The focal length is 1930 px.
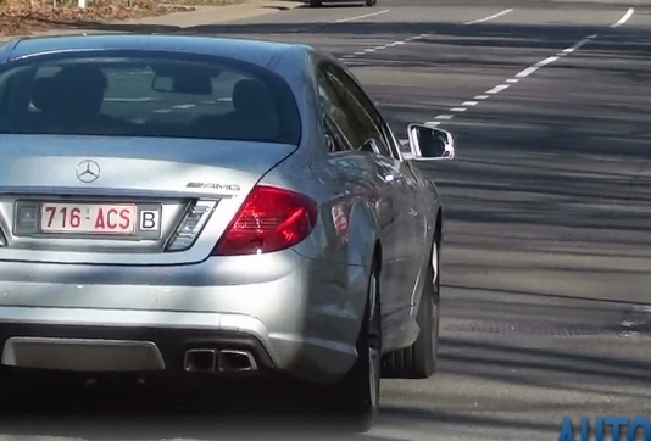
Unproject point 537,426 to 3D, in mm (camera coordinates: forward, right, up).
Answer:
(7433, 813, -794)

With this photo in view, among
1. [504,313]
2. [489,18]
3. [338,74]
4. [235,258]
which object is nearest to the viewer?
[235,258]

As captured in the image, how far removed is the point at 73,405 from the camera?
764cm

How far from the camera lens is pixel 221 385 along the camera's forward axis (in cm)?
805

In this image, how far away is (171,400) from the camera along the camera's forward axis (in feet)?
25.5

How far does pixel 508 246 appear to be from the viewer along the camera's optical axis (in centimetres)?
1243

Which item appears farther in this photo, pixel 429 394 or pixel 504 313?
pixel 504 313

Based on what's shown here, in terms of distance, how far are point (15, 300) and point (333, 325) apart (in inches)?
43.3

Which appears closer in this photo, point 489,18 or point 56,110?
point 56,110

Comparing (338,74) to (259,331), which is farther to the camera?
(338,74)

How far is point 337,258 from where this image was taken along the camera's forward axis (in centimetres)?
674

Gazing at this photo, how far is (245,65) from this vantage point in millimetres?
7442

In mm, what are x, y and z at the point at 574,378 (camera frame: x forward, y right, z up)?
(8400, 1083, -686)

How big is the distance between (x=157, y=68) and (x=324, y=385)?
4.65ft

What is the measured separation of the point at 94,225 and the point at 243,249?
20.0 inches

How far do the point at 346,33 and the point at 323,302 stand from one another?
29864 mm

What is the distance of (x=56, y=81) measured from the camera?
7352 millimetres

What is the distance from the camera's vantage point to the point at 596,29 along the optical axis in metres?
39.1

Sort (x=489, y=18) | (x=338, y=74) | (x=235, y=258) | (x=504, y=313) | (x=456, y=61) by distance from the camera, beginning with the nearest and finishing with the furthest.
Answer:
(x=235, y=258)
(x=338, y=74)
(x=504, y=313)
(x=456, y=61)
(x=489, y=18)

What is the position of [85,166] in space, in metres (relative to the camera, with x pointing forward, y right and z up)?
(6.57, -0.81, 0.18)

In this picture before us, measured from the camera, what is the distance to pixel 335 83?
7.86 m

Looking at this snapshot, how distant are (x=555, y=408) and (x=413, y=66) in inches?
794

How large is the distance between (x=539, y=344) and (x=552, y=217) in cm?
461
